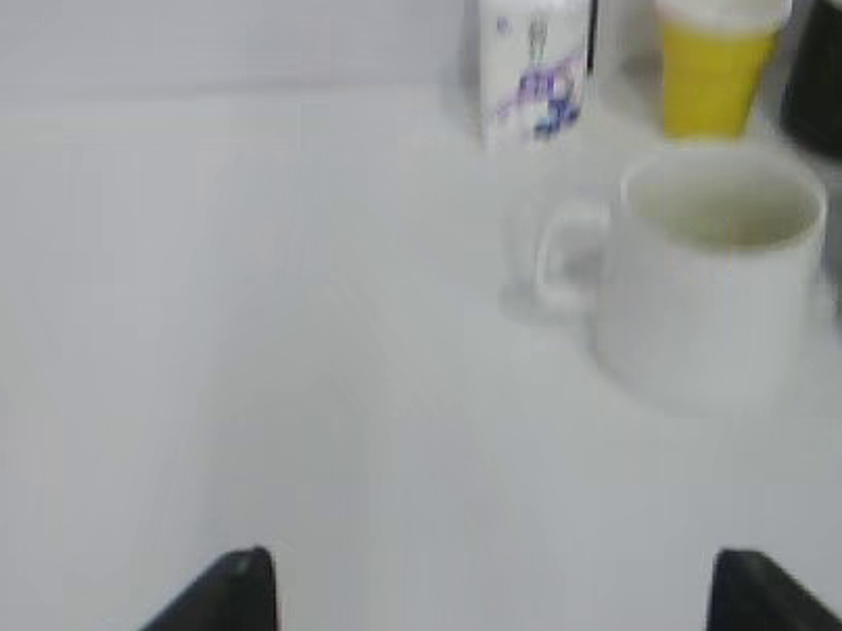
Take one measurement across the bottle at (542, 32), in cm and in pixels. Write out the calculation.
Physical size ≈ 5.6 cm
Opposite edges: (481, 32), (588, 32)
Size in the image = 588 − 481 = 107 px
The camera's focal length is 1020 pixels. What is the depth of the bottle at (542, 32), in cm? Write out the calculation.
Distance from the camera = focal length × physical size / size in the image = 1020 × 5.6 / 107 = 53.4 cm
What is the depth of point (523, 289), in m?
0.499
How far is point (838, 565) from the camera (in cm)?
37.8
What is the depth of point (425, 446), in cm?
42.4
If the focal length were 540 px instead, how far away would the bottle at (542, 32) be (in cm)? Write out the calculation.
Distance from the camera = focal length × physical size / size in the image = 540 × 5.6 / 107 = 28.3 cm
